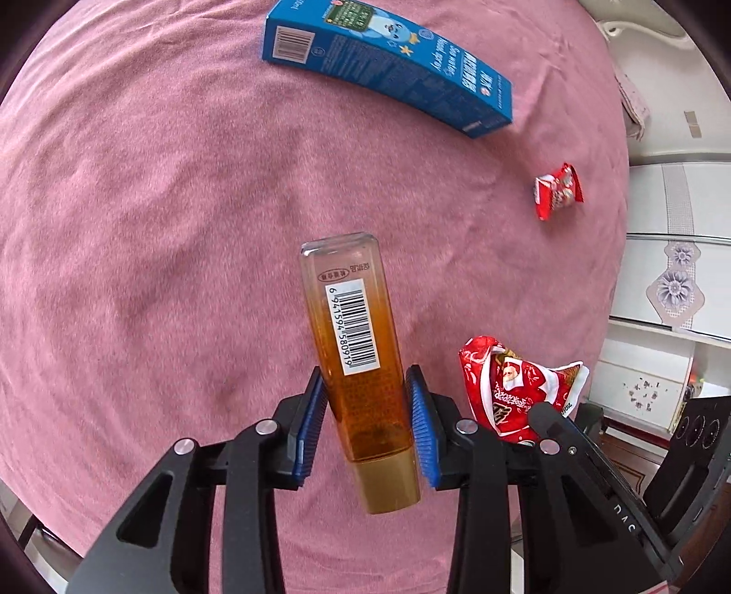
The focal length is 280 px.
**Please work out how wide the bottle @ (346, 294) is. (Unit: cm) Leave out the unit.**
2.8

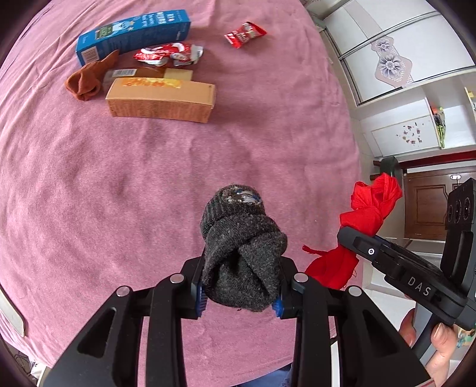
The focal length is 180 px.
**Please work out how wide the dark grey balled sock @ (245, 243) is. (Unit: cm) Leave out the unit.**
3.9

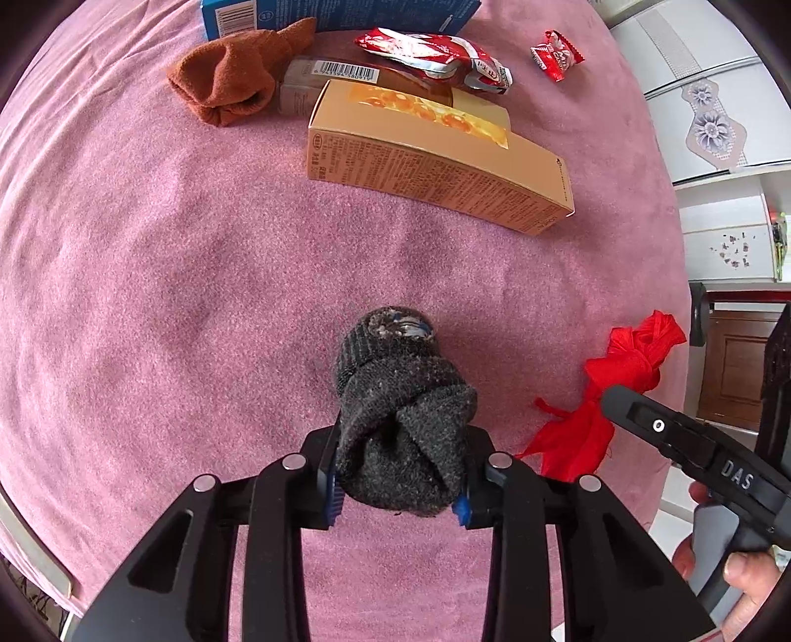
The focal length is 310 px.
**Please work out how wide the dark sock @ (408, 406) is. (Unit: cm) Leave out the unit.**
3.9

